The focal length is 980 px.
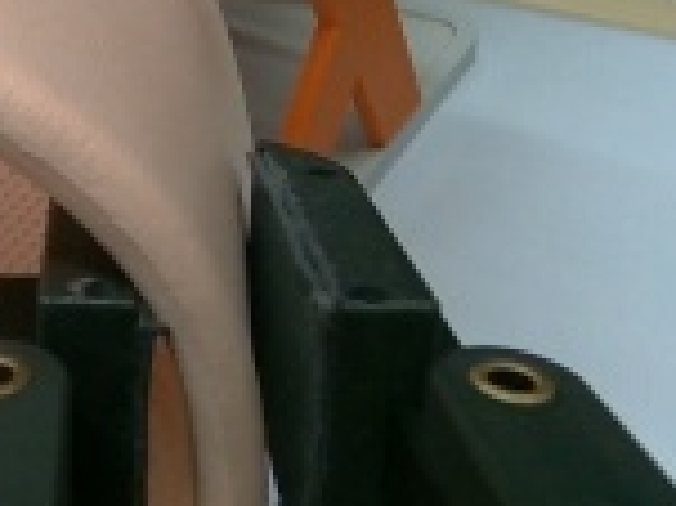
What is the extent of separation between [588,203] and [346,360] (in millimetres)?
319

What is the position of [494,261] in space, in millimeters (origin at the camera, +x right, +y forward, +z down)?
(50, 352, 2)

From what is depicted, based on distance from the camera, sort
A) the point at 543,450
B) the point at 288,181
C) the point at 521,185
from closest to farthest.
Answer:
the point at 543,450
the point at 288,181
the point at 521,185

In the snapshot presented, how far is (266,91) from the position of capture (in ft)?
1.341

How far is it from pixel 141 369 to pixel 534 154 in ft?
1.120

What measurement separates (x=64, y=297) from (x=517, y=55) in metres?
0.411

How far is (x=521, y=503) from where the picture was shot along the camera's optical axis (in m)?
0.062

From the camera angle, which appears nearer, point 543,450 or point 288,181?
point 543,450

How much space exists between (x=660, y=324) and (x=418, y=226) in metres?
0.080

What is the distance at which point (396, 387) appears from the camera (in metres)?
0.077

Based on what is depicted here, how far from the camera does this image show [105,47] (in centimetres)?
8.0

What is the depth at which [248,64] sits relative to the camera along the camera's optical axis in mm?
425

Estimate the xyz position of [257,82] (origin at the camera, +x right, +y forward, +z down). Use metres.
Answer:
(-0.034, 0.413, -0.072)

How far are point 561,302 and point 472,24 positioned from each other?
190 millimetres

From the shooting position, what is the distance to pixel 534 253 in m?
0.357

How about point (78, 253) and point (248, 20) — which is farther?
point (248, 20)

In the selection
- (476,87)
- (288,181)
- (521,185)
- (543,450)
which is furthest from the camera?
(476,87)

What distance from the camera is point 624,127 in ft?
1.379

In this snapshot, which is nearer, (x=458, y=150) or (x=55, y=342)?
(x=55, y=342)

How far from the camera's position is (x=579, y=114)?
426 millimetres

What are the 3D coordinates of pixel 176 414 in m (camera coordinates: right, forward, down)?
(-0.015, 0.091, 0.015)

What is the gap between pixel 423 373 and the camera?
0.077 m

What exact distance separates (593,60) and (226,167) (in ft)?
1.294
